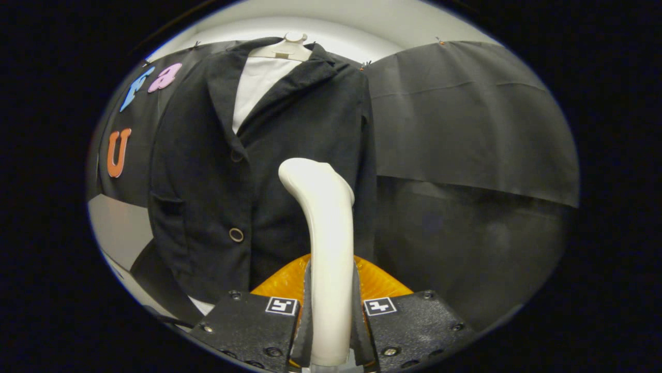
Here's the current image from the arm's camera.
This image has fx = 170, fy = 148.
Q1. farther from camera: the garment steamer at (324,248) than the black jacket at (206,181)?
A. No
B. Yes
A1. A.

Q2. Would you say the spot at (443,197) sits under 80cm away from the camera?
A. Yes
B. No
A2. A.

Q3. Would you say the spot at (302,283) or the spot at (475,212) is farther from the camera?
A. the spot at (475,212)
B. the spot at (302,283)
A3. A.

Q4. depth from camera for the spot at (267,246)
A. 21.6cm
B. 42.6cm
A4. A.

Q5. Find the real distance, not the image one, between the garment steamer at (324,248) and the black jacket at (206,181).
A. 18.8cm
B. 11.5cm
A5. A.

